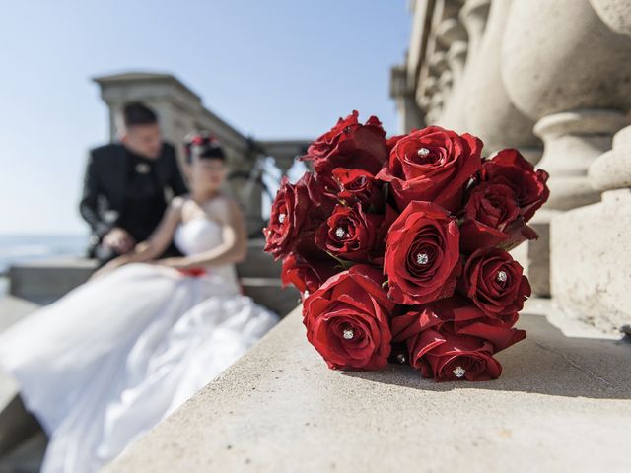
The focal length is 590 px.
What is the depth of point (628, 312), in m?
1.204
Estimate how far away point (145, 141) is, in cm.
258.0
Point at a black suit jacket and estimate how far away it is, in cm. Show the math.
Location: (114, 185)
Opposite edges: (79, 209), (175, 151)
Apparent size = sqrt((175 - 79)**2 + (209 - 151)**2) = 112 px
Actual size ~ 48.9 cm
Distance = focal length * actual size / apparent size = 590 * 48.9 / 112 = 257.6 cm
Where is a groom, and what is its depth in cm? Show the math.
Location: (128, 185)
Opposite edges: (103, 264), (150, 110)
Apparent size = sqrt((150 - 103)**2 + (264 - 110)**2) = 161 px
Actual size ~ 70.1 cm
Distance = focal length * actual size / apparent size = 590 * 70.1 / 161 = 256.9 cm
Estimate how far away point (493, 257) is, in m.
1.067
